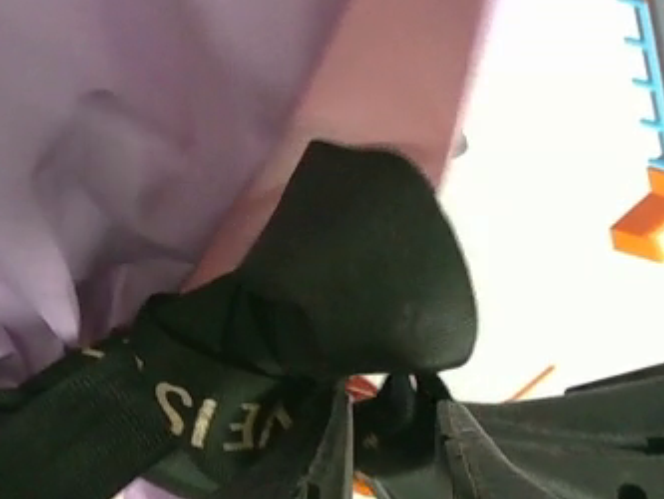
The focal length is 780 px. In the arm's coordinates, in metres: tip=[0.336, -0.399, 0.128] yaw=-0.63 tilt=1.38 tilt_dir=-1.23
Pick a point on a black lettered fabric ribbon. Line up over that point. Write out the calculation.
Black lettered fabric ribbon: at (355, 286)
Going straight down, the gripper lands at: (237, 373)
Offset right in the picture ≈ 0.020 m
Offset up in the picture ≈ 0.017 m
Picture right, in the arm's axes = (cos(yaw), sin(yaw)) = (cos(-0.63), sin(-0.63)) = (0.808, -0.589)
Picture up, in the arm's axes = (-sin(yaw), cos(yaw)) = (0.589, 0.808)
Move = offset right * picture right + offset up * picture up = 0.020 * (0.808, -0.589) + 0.017 * (0.589, 0.808) = (0.026, 0.002) m
Goal = tip + move = (0.336, -0.399) + (0.026, 0.002) = (0.362, -0.397) m
Length of the move = sqrt(0.026^2 + 0.002^2) = 0.026 m
Lined up before the move (within 0.02 m)? 0.026 >= 0.02, so no
